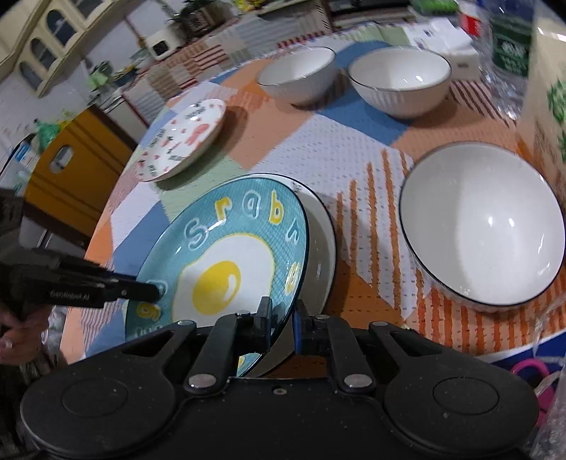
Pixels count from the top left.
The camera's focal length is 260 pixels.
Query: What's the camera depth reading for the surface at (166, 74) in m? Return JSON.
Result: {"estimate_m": 1.161}
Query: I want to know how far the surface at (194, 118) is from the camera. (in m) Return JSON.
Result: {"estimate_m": 0.447}
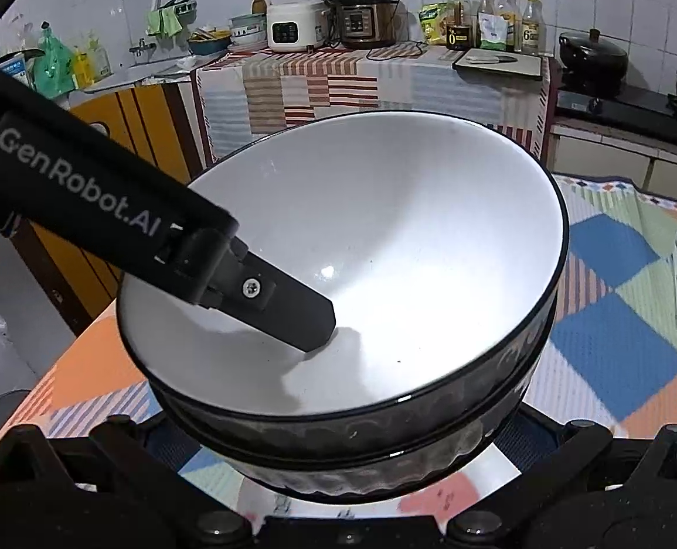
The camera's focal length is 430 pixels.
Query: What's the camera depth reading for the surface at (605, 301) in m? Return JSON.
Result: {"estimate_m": 0.404}
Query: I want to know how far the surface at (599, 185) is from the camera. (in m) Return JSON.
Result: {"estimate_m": 0.590}
